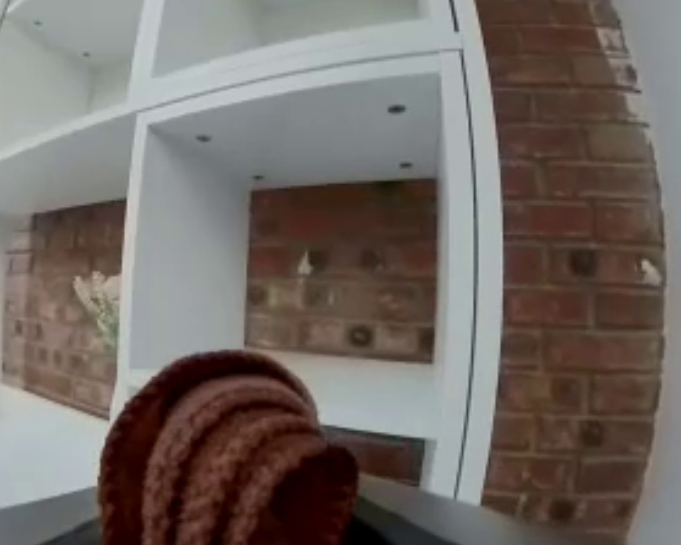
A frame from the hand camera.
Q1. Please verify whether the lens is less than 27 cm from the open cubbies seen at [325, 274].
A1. no

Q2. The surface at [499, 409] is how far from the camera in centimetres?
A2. 50.7 cm

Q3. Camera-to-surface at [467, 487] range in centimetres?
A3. 22.2 cm

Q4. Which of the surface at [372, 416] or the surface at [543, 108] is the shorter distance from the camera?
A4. the surface at [372, 416]

